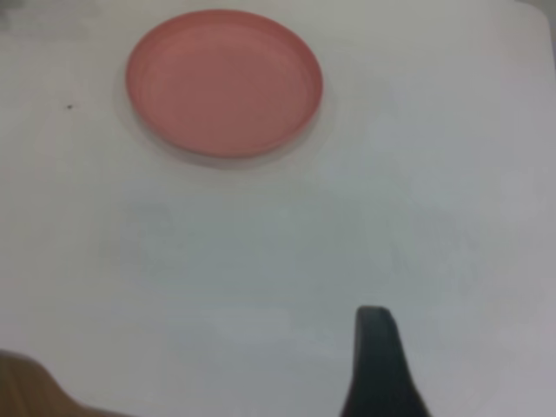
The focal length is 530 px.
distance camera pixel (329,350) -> 433 millimeters
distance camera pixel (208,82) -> 568 millimeters
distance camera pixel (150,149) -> 519 millimeters
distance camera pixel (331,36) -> 629 millimeters
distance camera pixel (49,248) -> 456 millimeters
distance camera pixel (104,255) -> 457 millimeters
